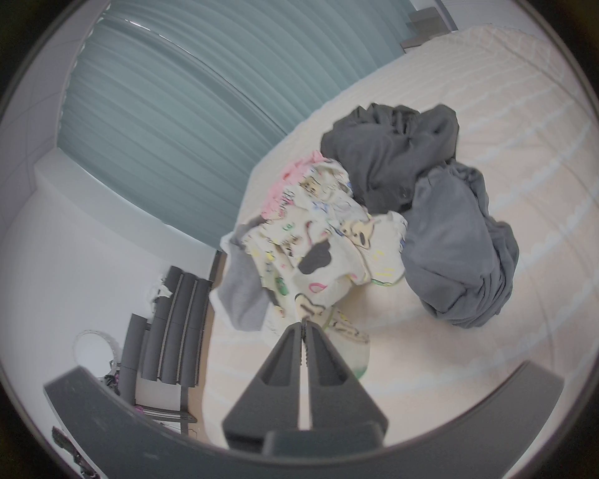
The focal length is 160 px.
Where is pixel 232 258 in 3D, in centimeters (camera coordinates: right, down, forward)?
(-14.1, 4.1, 32.5)

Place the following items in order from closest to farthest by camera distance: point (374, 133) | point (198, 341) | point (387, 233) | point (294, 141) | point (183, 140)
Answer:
point (387, 233) → point (374, 133) → point (294, 141) → point (183, 140) → point (198, 341)

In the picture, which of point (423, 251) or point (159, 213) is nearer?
point (423, 251)

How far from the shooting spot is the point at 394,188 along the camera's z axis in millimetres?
163

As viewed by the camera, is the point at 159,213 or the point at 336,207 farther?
the point at 159,213

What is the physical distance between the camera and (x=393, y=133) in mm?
165

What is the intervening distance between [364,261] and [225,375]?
1.362 feet

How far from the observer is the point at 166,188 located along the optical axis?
4.518 ft

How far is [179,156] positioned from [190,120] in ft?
1.196

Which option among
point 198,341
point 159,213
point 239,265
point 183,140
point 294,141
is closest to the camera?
point 239,265

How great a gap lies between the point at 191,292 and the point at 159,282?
38.7 cm

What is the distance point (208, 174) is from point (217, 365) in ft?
5.225

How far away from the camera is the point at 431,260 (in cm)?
11.7

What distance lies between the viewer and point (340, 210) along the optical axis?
202 millimetres

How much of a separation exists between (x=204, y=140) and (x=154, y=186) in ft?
2.678

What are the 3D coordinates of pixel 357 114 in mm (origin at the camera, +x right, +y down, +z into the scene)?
(107, -230, 242)

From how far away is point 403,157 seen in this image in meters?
0.152

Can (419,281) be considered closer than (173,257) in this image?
Yes

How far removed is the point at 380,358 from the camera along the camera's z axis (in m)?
0.143

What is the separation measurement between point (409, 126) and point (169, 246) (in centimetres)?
221.3

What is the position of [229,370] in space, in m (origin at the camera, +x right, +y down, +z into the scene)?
(-0.164, 0.308, 0.295)

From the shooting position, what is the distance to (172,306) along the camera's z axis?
1.306 meters

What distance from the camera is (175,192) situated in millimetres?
1449
